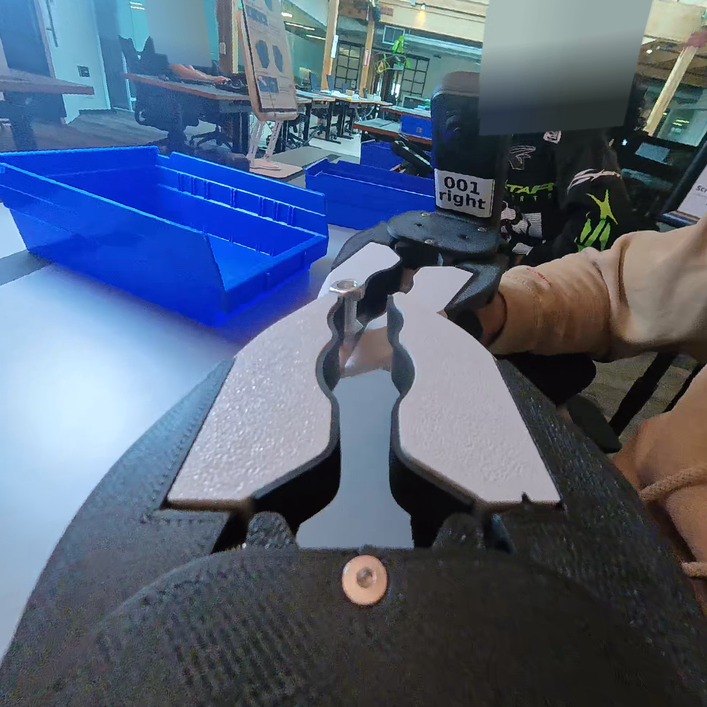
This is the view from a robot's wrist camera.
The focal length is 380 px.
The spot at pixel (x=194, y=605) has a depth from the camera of 2 inches.
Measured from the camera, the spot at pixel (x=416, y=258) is 9 inches away.
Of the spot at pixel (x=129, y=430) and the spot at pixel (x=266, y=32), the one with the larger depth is the spot at pixel (x=266, y=32).
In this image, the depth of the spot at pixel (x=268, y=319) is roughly 16 inches.
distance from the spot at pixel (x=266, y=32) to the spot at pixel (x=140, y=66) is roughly 122 inches
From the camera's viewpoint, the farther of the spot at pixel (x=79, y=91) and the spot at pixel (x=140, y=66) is the spot at pixel (x=140, y=66).
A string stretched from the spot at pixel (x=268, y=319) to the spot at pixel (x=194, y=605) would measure 14 inches.
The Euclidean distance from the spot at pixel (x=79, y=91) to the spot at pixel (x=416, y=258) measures 91 inches.
